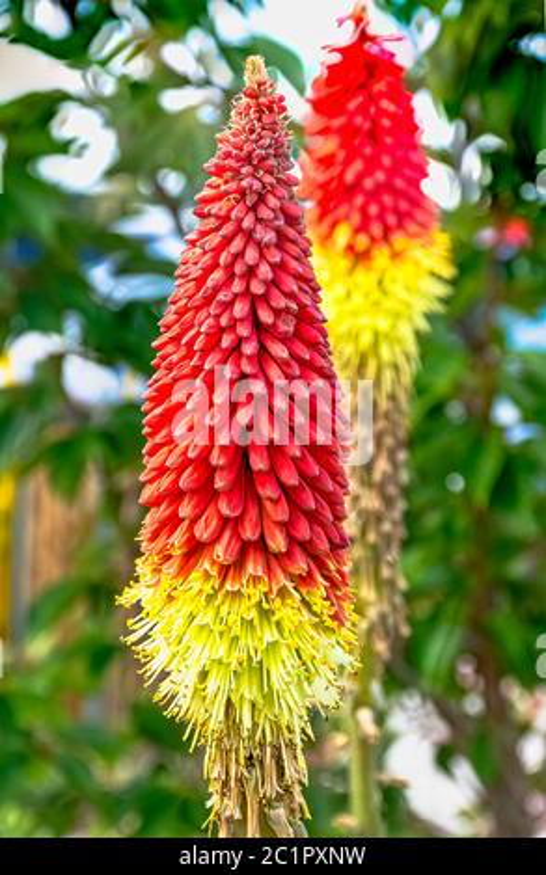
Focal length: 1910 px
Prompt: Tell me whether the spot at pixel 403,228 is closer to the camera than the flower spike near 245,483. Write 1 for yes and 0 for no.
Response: 0

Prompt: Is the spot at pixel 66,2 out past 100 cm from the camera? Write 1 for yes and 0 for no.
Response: 0

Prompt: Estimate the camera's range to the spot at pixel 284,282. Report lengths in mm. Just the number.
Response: 478

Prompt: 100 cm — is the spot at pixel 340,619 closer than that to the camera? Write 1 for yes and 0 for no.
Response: 1

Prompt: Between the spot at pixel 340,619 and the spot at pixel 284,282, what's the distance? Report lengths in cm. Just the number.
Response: 8.9

